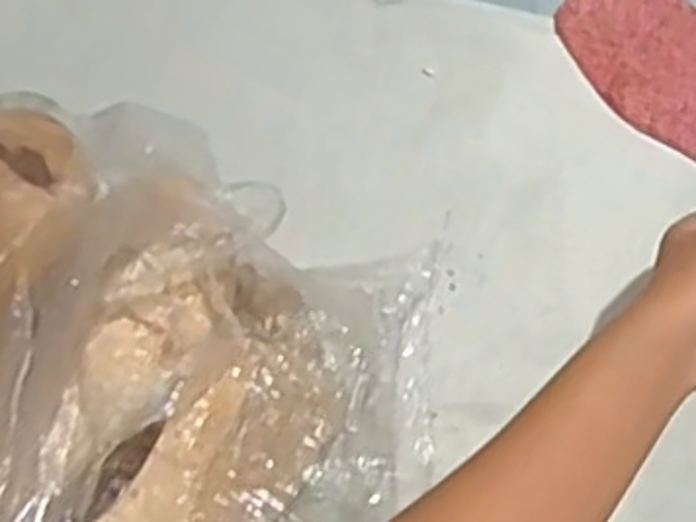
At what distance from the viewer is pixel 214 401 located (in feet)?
1.684

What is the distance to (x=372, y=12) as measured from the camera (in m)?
0.716

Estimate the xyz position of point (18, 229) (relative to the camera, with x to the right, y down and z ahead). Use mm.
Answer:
(-113, -11, 437)

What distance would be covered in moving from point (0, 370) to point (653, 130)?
0.377 meters

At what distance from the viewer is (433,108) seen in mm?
682

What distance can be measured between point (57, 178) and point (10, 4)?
13.33 inches

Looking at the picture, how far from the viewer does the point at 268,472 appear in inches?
19.80

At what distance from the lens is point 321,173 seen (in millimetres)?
683

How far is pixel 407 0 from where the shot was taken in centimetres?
71.8

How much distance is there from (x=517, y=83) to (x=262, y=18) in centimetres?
16.9

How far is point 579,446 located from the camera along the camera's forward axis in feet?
1.363

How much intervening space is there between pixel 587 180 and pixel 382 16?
0.595ft

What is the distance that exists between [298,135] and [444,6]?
127 millimetres

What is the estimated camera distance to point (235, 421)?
0.510m

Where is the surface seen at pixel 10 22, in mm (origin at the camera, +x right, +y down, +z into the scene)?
(-196, -146, 749)

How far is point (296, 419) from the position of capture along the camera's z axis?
0.512 meters

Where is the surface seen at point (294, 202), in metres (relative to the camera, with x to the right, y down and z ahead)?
(-0.028, -0.035, 0.681)
